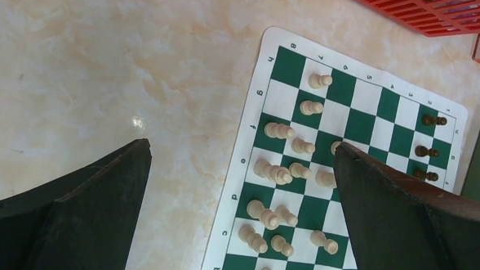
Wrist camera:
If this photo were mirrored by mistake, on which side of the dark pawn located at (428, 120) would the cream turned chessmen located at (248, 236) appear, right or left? right
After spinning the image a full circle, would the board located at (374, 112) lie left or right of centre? right
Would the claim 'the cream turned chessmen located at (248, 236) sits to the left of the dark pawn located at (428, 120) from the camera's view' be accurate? yes
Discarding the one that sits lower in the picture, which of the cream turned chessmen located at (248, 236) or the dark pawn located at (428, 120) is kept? the dark pawn
